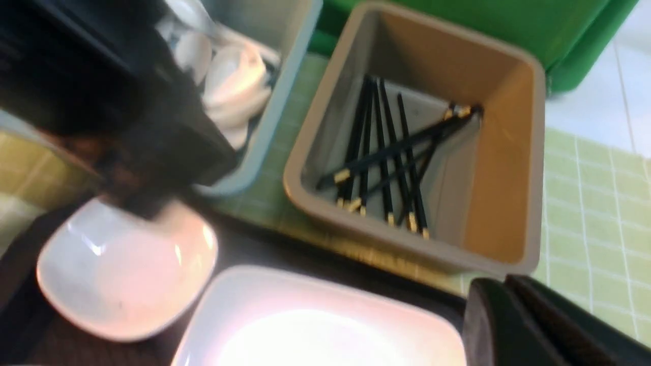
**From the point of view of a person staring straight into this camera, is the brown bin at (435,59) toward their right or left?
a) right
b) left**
b) left

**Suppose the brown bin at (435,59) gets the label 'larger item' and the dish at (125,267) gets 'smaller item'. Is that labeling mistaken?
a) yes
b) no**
b) no

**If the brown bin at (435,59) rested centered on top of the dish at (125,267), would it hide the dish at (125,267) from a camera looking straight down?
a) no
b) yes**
b) yes

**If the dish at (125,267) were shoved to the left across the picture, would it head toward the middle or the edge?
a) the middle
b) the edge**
b) the edge

